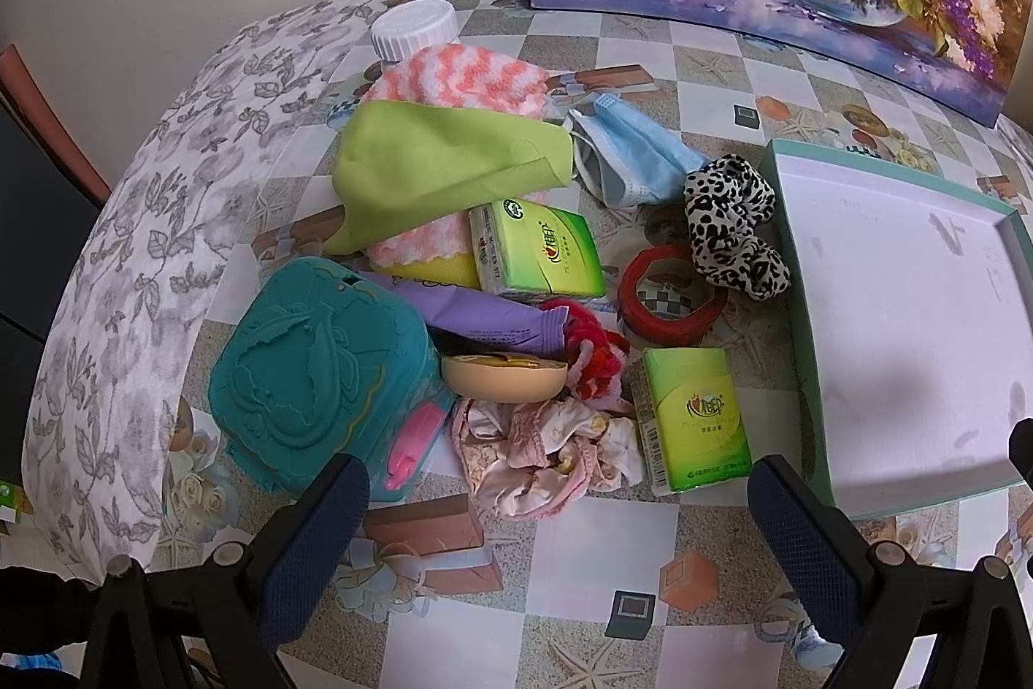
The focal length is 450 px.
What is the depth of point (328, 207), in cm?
27.5
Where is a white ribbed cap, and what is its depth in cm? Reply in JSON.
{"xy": [421, 23], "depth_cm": 19.8}
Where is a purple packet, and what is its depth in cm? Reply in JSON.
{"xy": [490, 320], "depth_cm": 17.9}
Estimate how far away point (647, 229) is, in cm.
25.9
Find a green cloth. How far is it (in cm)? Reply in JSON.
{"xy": [409, 165], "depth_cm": 20.8}
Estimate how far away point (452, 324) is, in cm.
17.9
